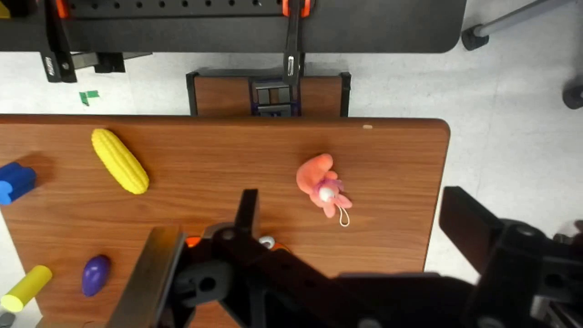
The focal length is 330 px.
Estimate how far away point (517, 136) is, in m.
1.167
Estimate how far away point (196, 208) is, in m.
0.459
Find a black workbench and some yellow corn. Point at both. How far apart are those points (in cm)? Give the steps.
Black workbench: at (387, 27), depth: about 35.2 cm
Yellow corn: at (120, 160), depth: about 41.7 cm
Difference in the image plane: about 34.5 cm
Depth difference = 41.7 - 35.2 = 6.5 cm
Distance = sqrt(difference in the image plane^2 + depth difference^2) = sqrt(34.5^2 + 6.5^2) = 35.1 cm
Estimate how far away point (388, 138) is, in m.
0.398
